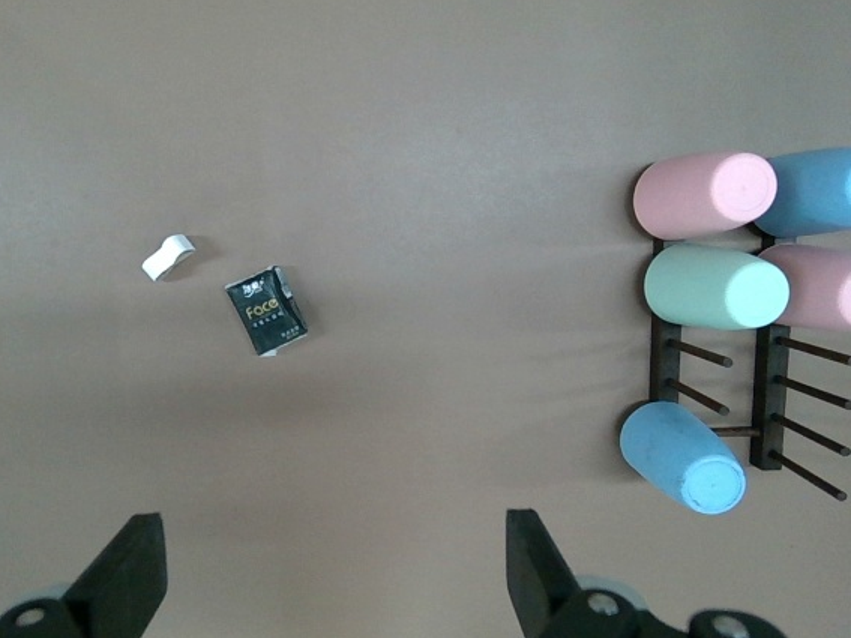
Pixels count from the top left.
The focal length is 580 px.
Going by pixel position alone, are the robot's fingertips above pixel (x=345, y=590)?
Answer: yes
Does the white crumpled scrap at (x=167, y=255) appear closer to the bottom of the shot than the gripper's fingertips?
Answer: no
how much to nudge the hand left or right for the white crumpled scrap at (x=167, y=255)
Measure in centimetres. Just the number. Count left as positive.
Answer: 17.9
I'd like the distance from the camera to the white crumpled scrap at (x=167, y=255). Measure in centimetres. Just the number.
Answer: 54.3
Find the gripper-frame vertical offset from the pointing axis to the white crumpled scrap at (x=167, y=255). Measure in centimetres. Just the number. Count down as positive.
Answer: -6.6
